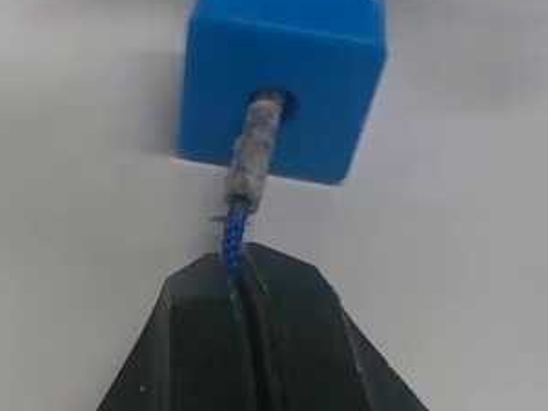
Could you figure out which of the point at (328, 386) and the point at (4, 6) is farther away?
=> The point at (4, 6)
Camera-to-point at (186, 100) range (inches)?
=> 4.5 inches
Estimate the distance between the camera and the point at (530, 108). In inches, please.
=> 5.7 inches
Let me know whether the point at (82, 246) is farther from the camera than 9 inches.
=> Nope
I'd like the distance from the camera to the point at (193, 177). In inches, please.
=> 4.7 inches
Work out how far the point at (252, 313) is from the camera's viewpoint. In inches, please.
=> 3.0 inches
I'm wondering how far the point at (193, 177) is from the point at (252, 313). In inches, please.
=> 1.9 inches
